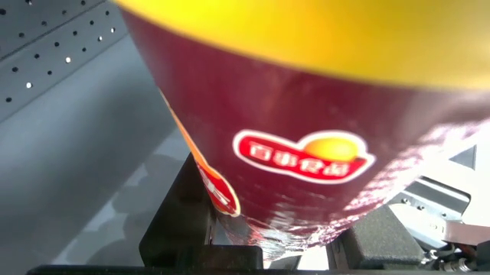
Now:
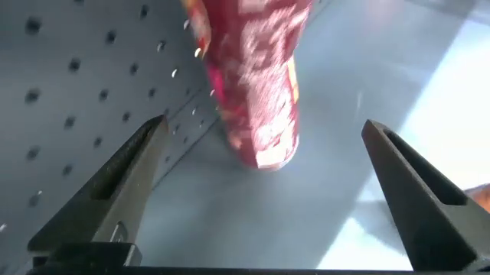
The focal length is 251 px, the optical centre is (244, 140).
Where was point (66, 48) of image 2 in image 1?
out of view
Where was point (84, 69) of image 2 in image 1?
out of view
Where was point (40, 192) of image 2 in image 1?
out of view
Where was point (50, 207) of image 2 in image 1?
out of view
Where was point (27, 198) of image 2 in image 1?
out of view
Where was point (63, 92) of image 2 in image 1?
out of view
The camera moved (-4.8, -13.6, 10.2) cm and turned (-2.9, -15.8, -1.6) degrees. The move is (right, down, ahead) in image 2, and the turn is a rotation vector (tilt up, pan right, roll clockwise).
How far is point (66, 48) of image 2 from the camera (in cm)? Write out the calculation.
Same point in image 1: out of view, so can't triangulate
Depth: about 12.2 cm
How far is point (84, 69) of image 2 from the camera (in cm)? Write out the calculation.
Same point in image 1: out of view, so can't triangulate
Depth: about 13.4 cm
